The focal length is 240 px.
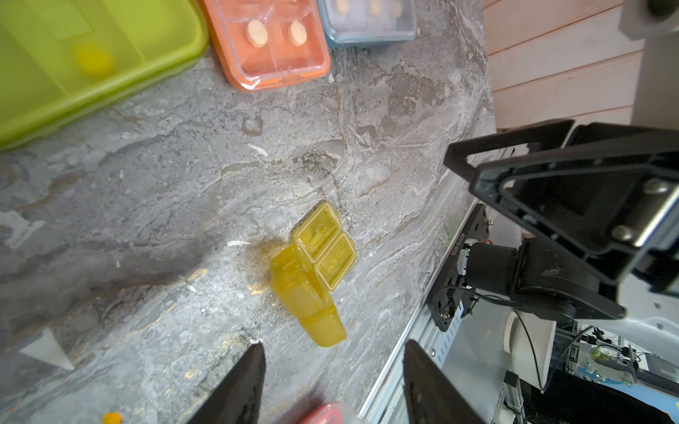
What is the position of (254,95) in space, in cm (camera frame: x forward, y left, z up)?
(14.1, 4.7, 6.8)

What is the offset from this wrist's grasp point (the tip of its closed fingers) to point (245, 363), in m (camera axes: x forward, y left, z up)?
(-0.015, 0.030, 0.004)

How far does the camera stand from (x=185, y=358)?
12.8cm

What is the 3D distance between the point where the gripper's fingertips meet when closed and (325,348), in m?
0.11

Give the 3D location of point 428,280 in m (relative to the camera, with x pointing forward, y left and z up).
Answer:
(0.304, -0.122, -0.076)

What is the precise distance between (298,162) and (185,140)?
6.7cm

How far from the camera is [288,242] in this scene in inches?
6.47

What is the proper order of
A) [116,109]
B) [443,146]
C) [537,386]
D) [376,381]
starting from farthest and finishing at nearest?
[537,386] → [443,146] → [376,381] → [116,109]

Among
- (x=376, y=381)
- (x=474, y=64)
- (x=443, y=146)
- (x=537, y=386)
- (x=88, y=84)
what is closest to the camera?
(x=88, y=84)

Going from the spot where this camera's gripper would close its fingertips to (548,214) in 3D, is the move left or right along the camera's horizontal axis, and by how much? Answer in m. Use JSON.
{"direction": "right", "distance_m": 0.110}

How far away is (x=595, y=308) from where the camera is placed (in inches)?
9.47

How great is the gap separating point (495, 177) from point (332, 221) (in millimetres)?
109

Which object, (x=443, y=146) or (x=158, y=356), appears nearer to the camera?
(x=158, y=356)

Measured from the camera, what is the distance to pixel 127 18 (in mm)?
88

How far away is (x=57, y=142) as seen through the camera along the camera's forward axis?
0.09 meters

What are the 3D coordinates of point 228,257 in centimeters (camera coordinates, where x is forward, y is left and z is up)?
(13.9, 6.1, -2.2)

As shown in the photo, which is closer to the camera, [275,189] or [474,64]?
[275,189]

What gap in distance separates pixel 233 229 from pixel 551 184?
0.567ft

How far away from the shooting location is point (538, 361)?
0.52 meters

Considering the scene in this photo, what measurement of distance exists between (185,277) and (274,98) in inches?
4.34

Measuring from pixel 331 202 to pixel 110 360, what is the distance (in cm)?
14.7

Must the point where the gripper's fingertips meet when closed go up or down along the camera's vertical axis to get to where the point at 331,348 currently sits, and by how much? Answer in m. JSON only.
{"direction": "down", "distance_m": 0.053}

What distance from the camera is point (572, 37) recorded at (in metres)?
0.37

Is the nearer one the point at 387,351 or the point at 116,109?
the point at 116,109

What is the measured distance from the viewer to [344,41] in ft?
0.52

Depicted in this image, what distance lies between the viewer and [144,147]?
11.0 cm

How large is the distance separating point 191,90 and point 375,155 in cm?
14.7
